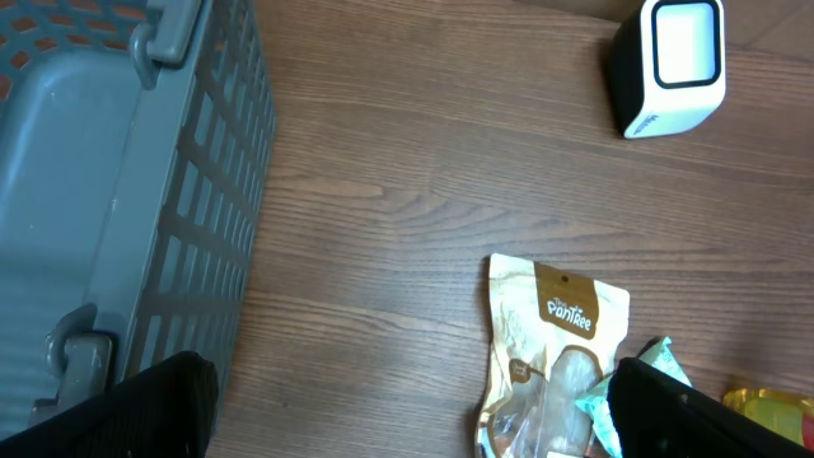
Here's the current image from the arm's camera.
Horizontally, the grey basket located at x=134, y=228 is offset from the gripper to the left.
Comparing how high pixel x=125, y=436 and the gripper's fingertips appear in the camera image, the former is lower.
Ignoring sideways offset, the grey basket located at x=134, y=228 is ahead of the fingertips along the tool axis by 2.5 in.
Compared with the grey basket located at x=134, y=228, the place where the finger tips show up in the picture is lower.
